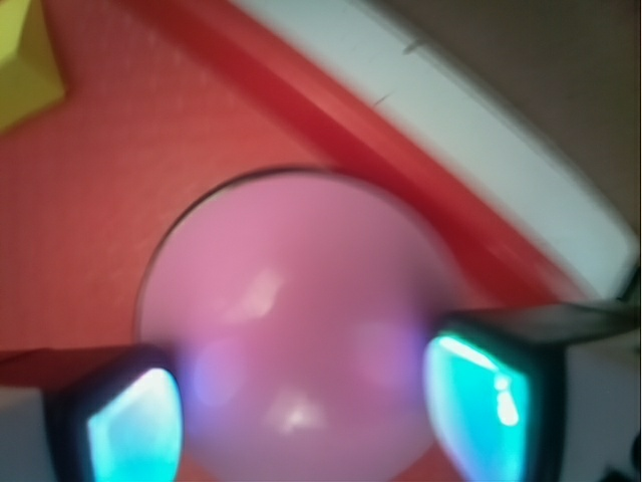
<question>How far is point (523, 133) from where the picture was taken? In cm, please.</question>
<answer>The camera is 11.9 cm from point (523, 133).</answer>
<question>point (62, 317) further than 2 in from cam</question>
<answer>Yes.</answer>
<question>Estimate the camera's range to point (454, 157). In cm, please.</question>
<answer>11.6 cm, roughly.</answer>
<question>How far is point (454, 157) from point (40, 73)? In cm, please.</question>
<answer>13.5 cm or so.</answer>
